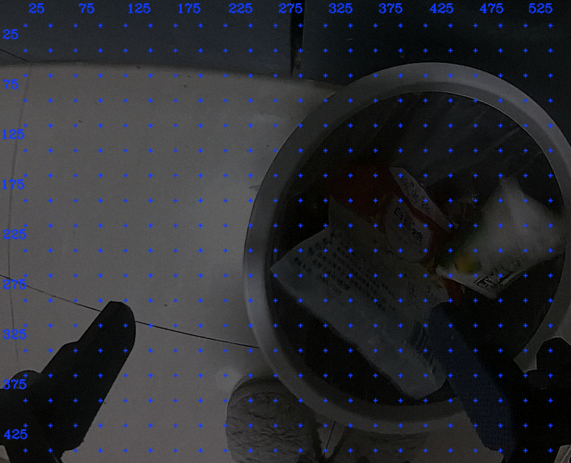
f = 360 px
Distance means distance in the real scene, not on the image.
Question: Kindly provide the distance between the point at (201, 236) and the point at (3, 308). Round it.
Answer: 18 in

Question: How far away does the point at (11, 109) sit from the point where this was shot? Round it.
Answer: 18 in

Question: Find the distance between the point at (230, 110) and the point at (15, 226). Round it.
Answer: 17 in

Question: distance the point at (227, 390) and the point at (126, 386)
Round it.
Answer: 7 in

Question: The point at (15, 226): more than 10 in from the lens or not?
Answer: yes

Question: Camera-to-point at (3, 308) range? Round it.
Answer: 20 in

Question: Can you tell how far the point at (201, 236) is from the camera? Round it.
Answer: 20 in

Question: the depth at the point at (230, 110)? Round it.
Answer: 18 in

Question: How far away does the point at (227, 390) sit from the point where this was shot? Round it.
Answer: 21 in

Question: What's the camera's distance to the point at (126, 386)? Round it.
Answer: 21 in

